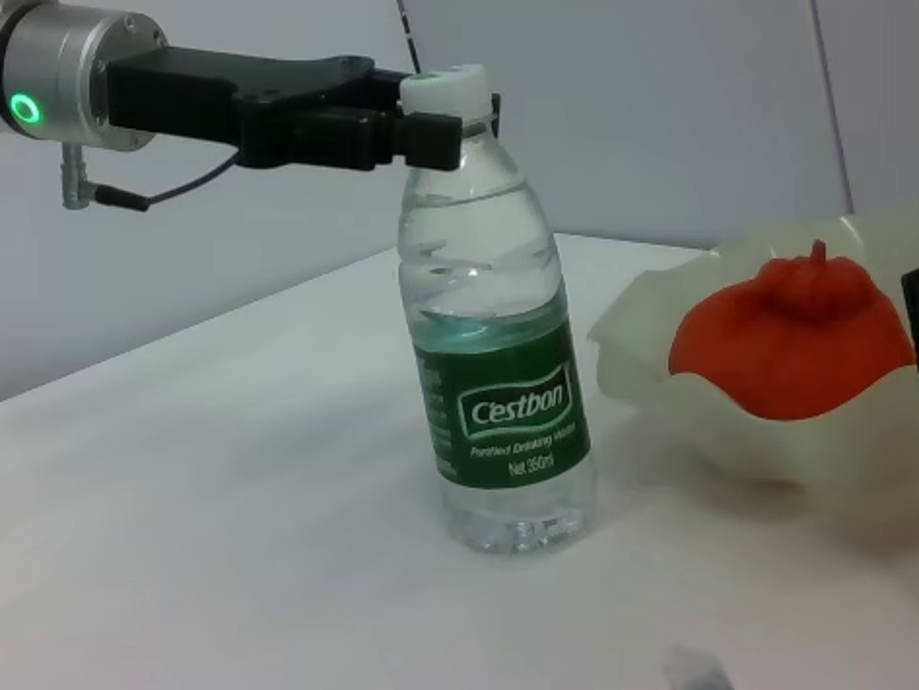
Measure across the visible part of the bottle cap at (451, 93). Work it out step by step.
True size ≈ 3.2 cm
Edges: (401, 93), (490, 93)
Apparent size = 490 − 401 = 89 px
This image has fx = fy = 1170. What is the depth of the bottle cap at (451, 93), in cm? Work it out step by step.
Depth = focal length × true size ÷ apparent size = 1170 × 3.2 ÷ 89 = 42.1 cm
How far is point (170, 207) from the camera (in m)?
0.902
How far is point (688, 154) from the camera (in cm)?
73.9
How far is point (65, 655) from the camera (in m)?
0.459
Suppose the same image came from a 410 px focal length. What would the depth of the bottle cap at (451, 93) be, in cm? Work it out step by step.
Depth = focal length × true size ÷ apparent size = 410 × 3.2 ÷ 89 = 14.7 cm
